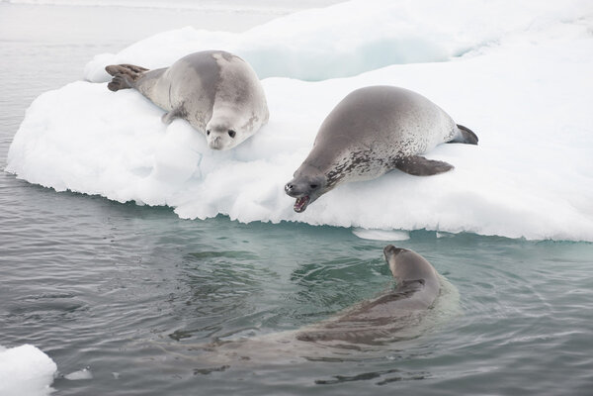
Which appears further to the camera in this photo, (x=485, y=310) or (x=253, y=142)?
(x=253, y=142)

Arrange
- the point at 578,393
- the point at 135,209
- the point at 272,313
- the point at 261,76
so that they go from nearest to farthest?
the point at 578,393
the point at 272,313
the point at 135,209
the point at 261,76

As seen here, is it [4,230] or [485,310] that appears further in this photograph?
[4,230]

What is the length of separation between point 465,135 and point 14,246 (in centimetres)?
455

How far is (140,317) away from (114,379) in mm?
832

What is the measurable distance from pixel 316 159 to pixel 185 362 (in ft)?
9.03

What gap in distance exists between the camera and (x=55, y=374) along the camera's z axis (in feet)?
11.5

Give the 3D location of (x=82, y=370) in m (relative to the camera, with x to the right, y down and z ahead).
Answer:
(-1.10, 0.88, 3.57)

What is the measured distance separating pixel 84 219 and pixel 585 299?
169 inches

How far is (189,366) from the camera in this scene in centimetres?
360

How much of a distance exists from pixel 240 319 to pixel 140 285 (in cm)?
98

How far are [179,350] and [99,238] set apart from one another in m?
2.44

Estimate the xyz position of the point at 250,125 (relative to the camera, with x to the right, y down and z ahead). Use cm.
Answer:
(-45, -72, 688)

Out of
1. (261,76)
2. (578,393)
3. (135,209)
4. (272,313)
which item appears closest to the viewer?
(578,393)

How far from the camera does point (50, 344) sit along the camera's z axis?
386 centimetres

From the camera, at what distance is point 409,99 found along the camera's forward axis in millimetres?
6793

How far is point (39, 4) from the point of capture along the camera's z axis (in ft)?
163

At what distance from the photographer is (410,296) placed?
4465 mm

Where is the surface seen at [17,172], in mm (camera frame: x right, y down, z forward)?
(-3182, -287, 7922)

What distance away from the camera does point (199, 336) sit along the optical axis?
13.1 ft

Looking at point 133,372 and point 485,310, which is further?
point 485,310

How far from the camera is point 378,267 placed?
5.32m

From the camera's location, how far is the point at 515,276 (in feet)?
16.8
